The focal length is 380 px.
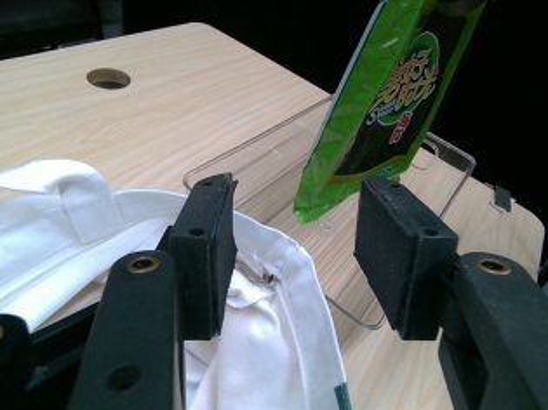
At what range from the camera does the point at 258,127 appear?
0.46 meters

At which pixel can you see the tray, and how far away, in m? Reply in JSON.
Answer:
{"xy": [268, 162], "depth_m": 0.418}

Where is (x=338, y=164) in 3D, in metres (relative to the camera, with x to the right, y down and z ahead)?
(0.033, -0.021, 0.192)

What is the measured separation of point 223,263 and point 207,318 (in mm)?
14

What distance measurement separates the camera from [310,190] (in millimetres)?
196

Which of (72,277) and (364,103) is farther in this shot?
(72,277)

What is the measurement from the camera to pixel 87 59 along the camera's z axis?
1.526 ft

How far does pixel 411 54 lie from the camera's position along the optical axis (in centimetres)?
18.7

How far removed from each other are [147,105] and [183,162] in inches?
4.10

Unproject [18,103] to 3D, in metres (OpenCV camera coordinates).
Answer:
(-0.259, -0.103, 0.378)

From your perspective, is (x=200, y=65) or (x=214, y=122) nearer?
(x=214, y=122)

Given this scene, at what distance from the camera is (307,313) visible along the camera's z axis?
195 mm

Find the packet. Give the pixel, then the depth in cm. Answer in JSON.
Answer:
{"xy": [390, 94], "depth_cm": 19.5}

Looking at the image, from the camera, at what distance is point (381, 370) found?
281 mm

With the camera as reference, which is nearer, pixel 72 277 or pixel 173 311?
pixel 173 311

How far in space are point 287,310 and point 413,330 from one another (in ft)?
0.42

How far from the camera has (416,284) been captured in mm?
81

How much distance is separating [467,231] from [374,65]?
0.32 m

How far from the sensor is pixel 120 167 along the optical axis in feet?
1.16
